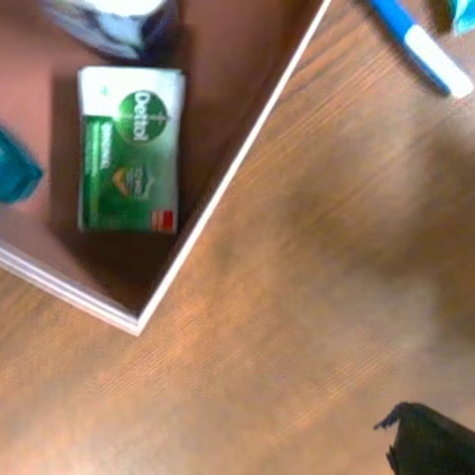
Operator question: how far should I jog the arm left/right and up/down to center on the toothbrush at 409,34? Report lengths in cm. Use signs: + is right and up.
(13.3, 7.2)
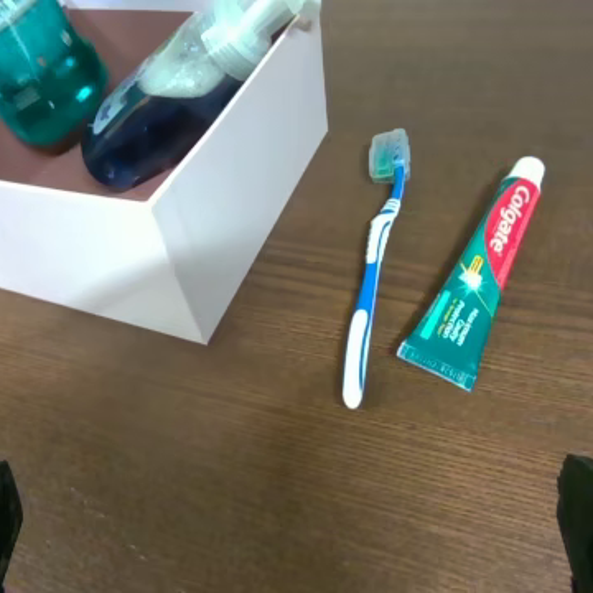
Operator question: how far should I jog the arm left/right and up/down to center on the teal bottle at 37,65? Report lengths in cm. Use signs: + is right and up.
(-14.6, 6.4)
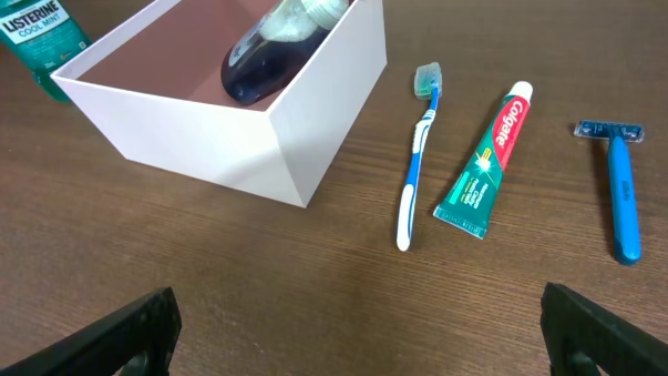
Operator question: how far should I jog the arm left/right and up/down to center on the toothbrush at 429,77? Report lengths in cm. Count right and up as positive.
(6.9, 1.7)
